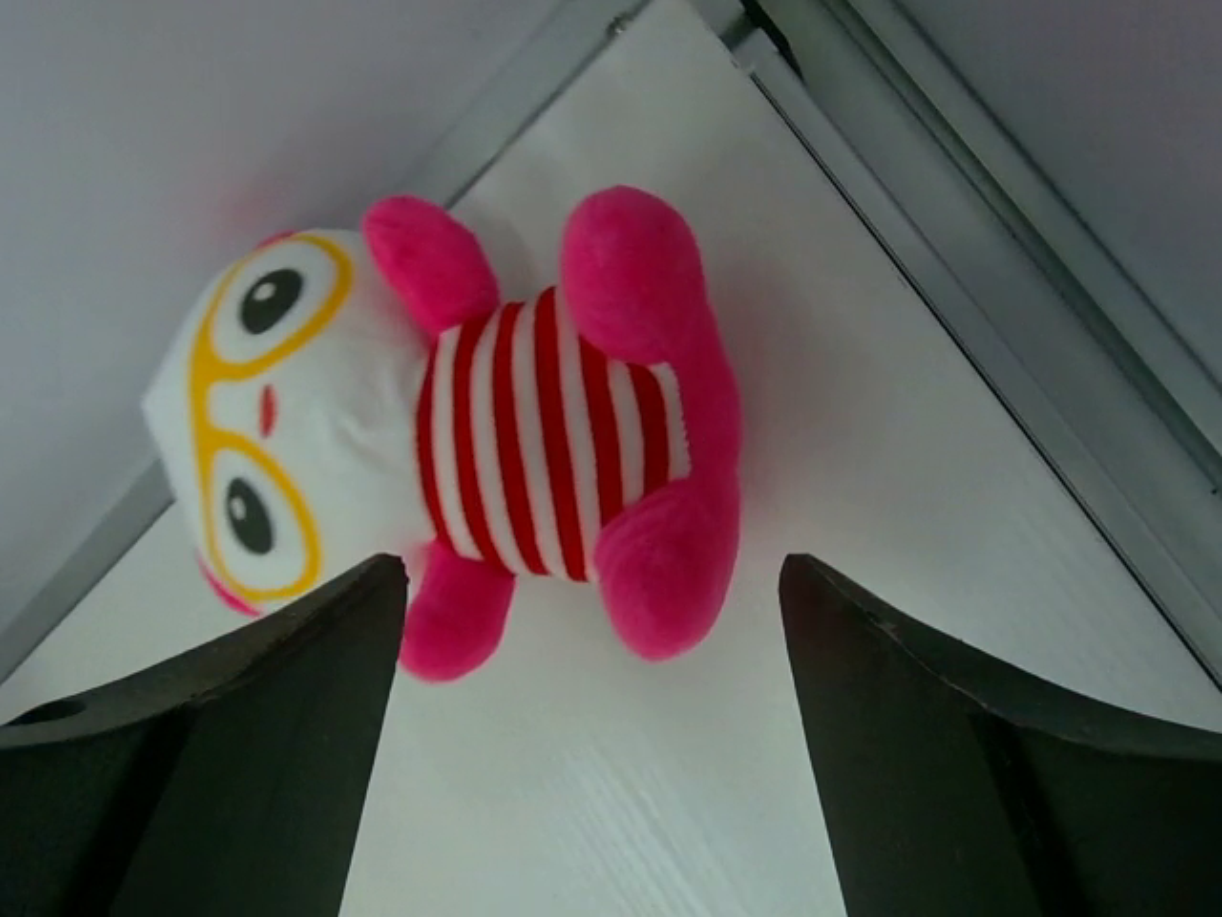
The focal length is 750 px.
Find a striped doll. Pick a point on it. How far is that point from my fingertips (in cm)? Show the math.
Where the fingertips would meet: pixel (592, 566), depth ≈ 14.9 cm
Striped doll: pixel (350, 402), depth ≈ 19.2 cm
Ahead = object depth − fingertip depth = 19.2 − 14.9 = 4.3 cm
Right of the fingertips ≈ -6.3 cm
Down from the fingertips ≈ -3.6 cm
Total distance = √(ahead² + right² + down²) = √(4.3² + (-6.3)² + (-3.6)²) = 8.4 cm
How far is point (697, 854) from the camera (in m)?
0.25
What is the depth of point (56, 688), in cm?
39.2
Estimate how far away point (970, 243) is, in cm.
20.9
